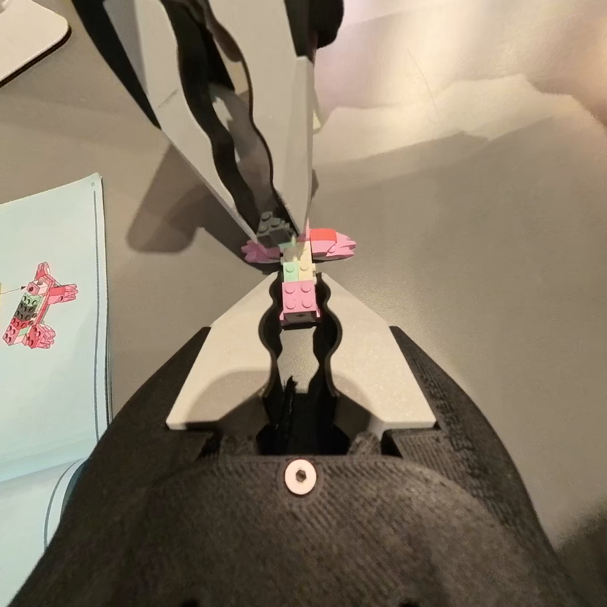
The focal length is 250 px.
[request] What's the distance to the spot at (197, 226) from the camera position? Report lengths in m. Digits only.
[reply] 0.177
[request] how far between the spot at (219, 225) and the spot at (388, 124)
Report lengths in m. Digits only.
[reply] 0.149
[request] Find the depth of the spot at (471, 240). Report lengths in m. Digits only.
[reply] 0.160
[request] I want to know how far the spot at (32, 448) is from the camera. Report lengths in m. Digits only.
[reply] 0.136
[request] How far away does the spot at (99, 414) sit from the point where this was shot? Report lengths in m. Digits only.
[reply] 0.140
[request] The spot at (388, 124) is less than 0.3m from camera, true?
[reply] Yes
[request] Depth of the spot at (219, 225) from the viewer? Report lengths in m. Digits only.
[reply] 0.176
